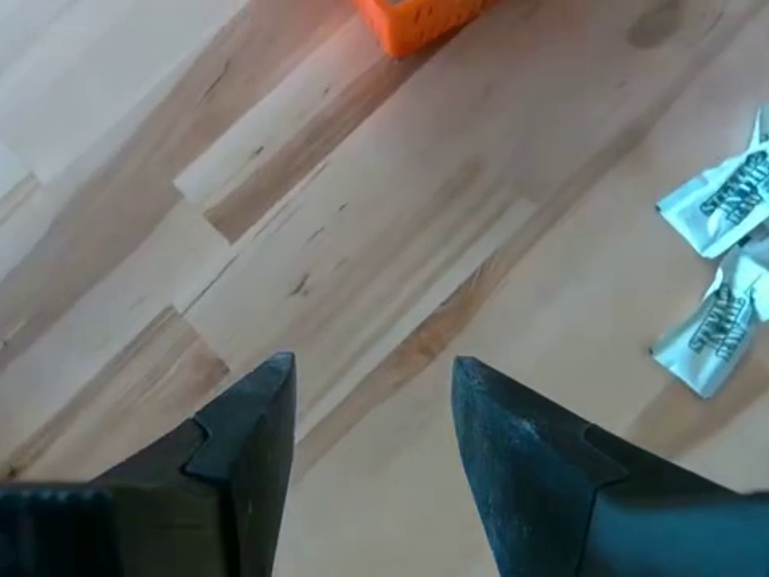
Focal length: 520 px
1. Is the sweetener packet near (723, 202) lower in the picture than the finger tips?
No
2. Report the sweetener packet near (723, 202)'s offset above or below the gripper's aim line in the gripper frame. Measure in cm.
Up by 1.5 cm
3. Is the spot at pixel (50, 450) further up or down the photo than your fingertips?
Down
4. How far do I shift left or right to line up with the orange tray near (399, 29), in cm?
Right by 1.7 cm
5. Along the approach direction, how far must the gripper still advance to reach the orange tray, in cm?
Roughly 14.6 cm
